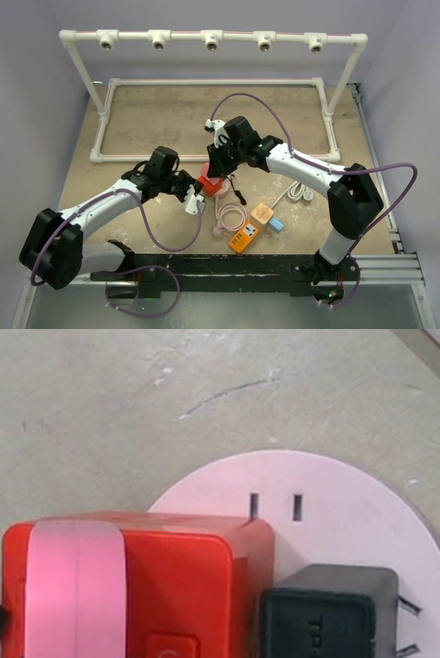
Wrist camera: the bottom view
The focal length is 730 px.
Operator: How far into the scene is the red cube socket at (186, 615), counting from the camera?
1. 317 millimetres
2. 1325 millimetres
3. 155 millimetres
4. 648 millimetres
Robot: 3
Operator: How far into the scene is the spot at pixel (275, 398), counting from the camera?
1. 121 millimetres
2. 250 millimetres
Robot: 2
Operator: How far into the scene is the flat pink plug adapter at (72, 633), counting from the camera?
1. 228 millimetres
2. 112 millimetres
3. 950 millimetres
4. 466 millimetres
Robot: 2
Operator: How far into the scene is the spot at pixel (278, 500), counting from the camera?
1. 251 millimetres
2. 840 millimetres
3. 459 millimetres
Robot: 1
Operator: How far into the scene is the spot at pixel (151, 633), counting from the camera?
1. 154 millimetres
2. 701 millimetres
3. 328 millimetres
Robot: 1
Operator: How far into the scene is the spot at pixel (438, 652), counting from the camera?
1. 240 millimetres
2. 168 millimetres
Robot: 1
